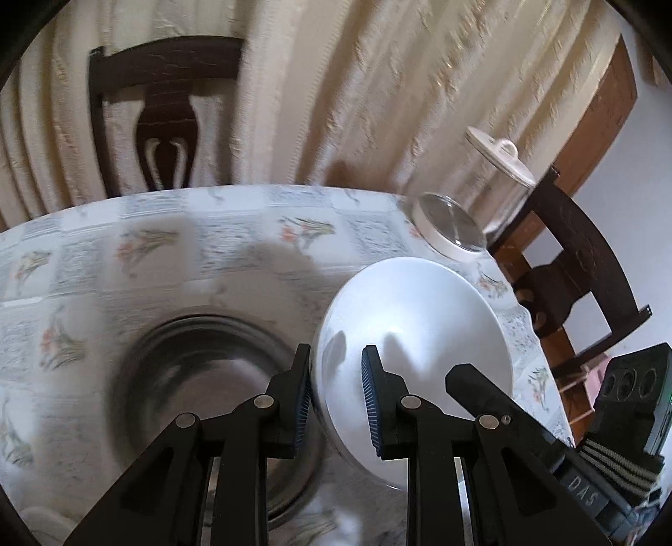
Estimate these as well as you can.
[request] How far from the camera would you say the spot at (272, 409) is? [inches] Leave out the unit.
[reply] 2.8
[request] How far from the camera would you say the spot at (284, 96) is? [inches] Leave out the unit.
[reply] 15.0
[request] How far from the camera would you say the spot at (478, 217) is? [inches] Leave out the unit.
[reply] 17.2
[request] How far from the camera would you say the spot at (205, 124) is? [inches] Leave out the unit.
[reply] 18.8
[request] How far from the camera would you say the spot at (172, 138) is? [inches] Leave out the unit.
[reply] 16.8
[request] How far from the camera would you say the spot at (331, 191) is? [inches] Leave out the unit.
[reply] 15.3
